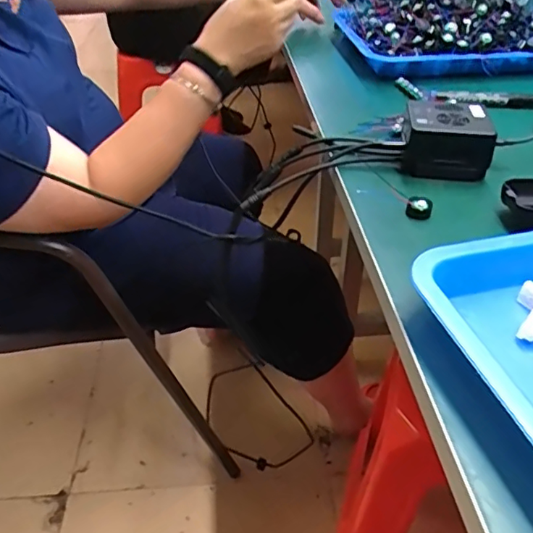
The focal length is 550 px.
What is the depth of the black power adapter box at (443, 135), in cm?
53.6
